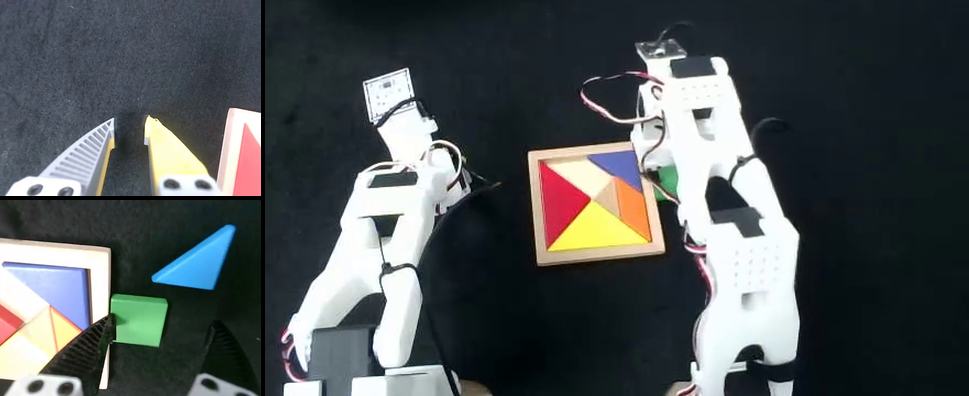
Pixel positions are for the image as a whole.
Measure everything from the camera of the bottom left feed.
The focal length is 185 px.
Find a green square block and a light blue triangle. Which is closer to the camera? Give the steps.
Green square block: pixel (138, 320), depth ≈ 12.3 cm
Light blue triangle: pixel (199, 266), depth ≈ 9.8 cm
Comparison: 9.8 < 12.3
Answer: light blue triangle
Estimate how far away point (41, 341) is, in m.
0.141
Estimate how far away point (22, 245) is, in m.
0.101
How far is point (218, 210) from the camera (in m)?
0.092
